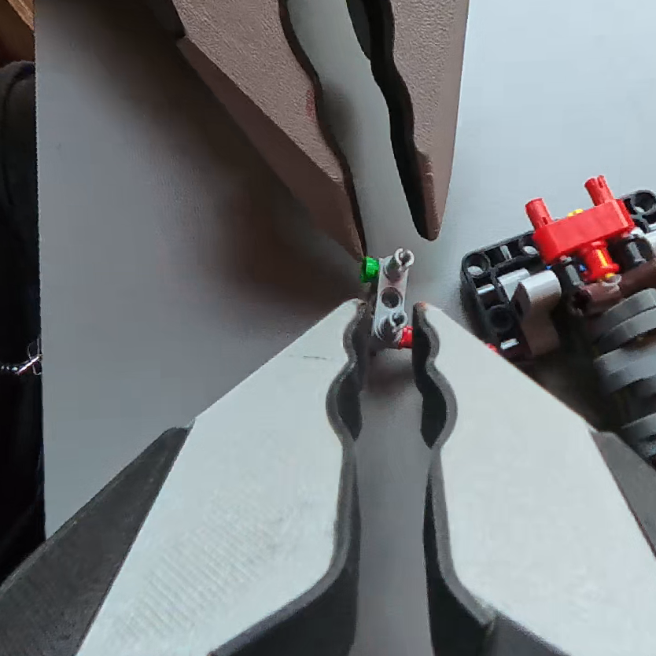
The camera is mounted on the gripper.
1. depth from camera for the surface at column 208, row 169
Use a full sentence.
From where the picture was taken, the surface at column 208, row 169 is about 7.9 inches away.
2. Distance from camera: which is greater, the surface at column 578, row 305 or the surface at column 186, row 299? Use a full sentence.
In this photo, of the surface at column 578, row 305 and the surface at column 186, row 299, the more distant one is the surface at column 186, row 299.
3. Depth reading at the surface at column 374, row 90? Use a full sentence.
From the viewpoint of this photo, the surface at column 374, row 90 is 7.9 inches away.
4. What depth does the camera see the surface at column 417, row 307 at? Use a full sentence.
Looking through the camera, the surface at column 417, row 307 is about 5.4 inches away.
